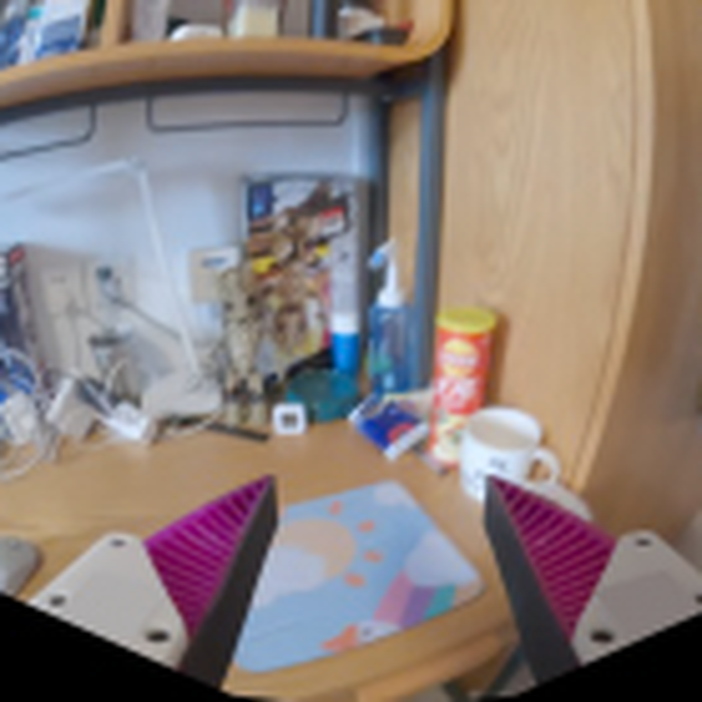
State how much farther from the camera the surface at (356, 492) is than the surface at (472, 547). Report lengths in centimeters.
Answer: 9.8
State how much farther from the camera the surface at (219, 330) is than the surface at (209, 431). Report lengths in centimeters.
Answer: 11.8
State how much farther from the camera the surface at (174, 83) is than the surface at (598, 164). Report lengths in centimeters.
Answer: 12.9
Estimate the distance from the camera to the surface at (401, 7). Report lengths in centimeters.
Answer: 51.8
